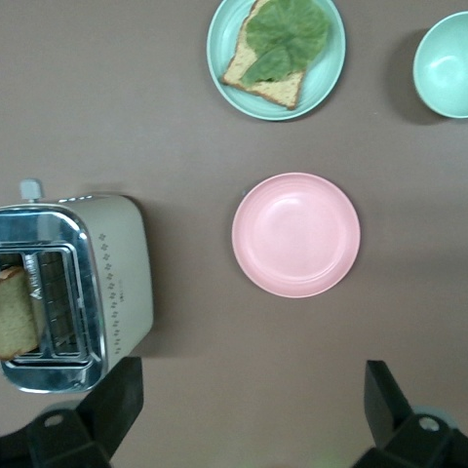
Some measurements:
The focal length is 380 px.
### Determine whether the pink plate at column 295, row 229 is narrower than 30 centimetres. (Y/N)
Y

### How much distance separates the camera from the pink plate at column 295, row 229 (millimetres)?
607 millimetres

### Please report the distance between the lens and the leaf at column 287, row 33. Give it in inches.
20.6 inches

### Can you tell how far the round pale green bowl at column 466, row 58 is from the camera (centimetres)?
53.4 centimetres

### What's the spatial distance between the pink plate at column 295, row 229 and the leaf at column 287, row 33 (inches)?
11.2 inches

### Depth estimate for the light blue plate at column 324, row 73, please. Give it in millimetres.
549 millimetres

